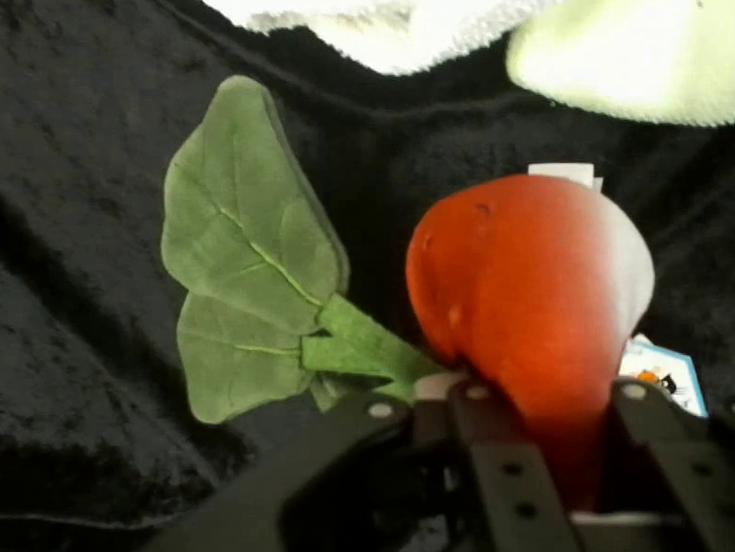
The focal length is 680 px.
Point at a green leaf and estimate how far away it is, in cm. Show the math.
Location: (256, 261)
Edge pixels: (222, 83), (280, 398)
Apparent size = sqrt((280 - 222)^2 + (398 - 83)^2) = 320 px
True size ≈ 9.7 cm
Distance from the camera = focal length * true size / apparent size = 680 * 9.7 / 320 = 20.6 cm
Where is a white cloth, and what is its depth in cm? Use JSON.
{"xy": [648, 51], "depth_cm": 20.5}
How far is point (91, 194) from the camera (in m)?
0.303
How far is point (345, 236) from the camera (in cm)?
27.8
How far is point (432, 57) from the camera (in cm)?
20.8
